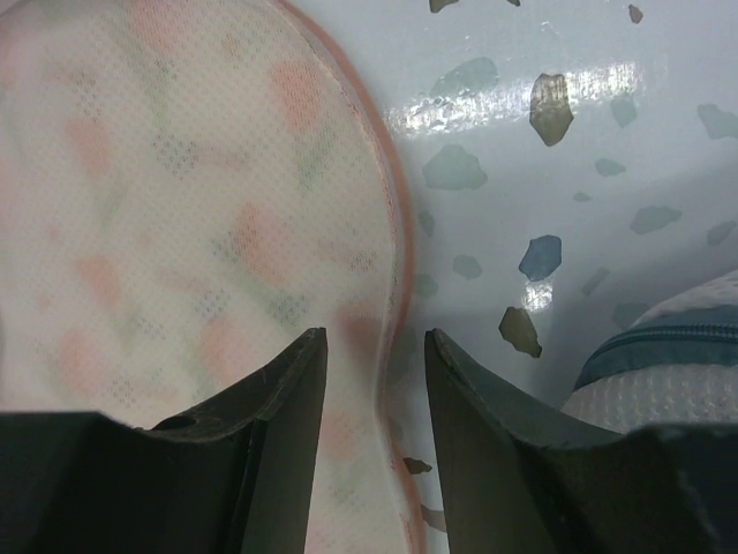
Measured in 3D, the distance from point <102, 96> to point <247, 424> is 150 millimetres.
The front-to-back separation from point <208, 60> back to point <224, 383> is 26 millimetres.
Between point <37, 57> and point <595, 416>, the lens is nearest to point <595, 416>.
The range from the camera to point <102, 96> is 163 millimetres.
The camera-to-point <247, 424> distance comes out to 73 millimetres.
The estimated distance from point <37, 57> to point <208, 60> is 69 millimetres.
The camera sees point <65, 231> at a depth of 178 millimetres.
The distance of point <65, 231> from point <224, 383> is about 88 millimetres.
